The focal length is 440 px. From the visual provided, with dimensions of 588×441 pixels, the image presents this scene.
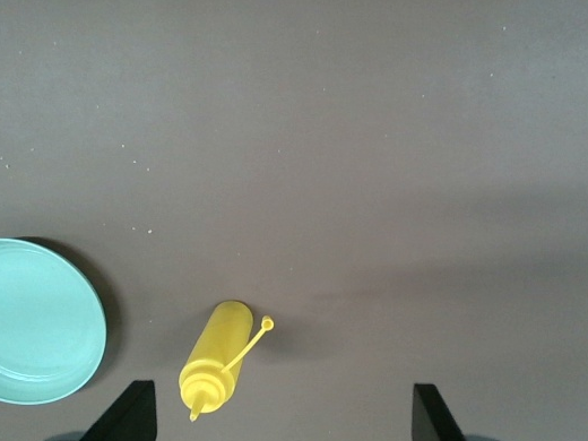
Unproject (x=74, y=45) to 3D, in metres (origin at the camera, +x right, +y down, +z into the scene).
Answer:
(-0.222, -0.177, 0.456)

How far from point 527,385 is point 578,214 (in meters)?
0.213

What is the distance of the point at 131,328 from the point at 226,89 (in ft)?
0.963

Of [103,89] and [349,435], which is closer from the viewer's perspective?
[103,89]

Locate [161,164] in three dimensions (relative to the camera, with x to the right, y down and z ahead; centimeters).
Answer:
(-14.1, -6.0, 47.6)

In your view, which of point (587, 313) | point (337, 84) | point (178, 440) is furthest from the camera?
point (178, 440)

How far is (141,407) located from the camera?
0.139 m

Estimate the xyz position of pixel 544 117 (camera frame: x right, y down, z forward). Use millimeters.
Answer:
(262, -108, 444)

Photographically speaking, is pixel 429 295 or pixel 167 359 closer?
pixel 429 295

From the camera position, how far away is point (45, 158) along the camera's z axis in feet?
1.580

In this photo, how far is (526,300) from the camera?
1.587 ft

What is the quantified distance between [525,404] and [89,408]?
53.5 centimetres

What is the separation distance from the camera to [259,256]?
19.31 inches

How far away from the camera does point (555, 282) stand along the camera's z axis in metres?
0.478

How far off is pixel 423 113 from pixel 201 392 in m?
0.344

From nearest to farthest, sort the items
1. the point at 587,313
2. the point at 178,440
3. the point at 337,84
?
the point at 337,84
the point at 587,313
the point at 178,440

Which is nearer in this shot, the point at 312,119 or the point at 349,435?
the point at 312,119

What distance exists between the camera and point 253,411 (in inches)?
20.92

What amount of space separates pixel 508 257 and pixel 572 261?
0.074 meters

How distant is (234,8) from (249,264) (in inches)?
10.41

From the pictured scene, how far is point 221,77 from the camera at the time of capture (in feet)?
1.492

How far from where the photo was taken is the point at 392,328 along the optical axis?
49.8cm

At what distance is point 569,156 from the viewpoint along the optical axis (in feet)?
1.478
